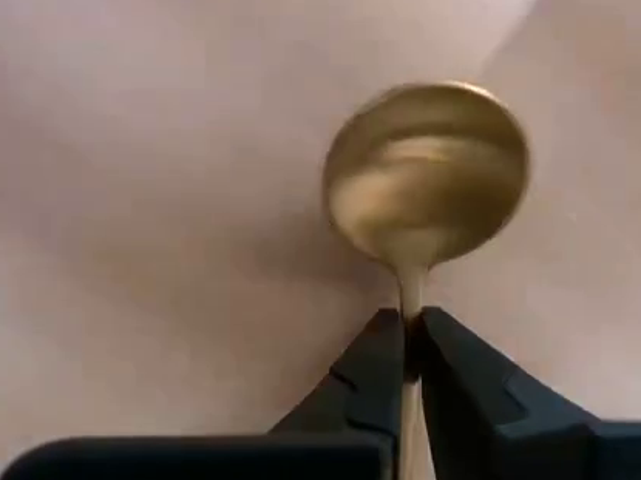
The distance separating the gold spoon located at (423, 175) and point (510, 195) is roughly 0.02m.
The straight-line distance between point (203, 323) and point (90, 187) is 0.03m.
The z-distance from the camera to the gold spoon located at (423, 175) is 0.10m.
